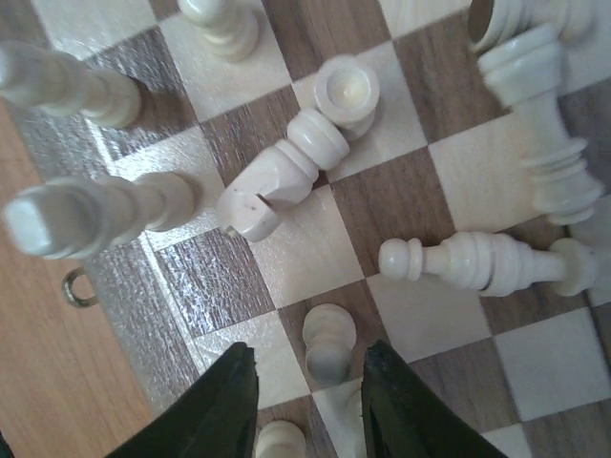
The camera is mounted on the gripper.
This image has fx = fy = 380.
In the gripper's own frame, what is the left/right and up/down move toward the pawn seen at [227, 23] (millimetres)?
Move the gripper 20 millimetres left and 78 millimetres up.
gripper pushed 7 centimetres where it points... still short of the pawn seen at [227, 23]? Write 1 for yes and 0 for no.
0
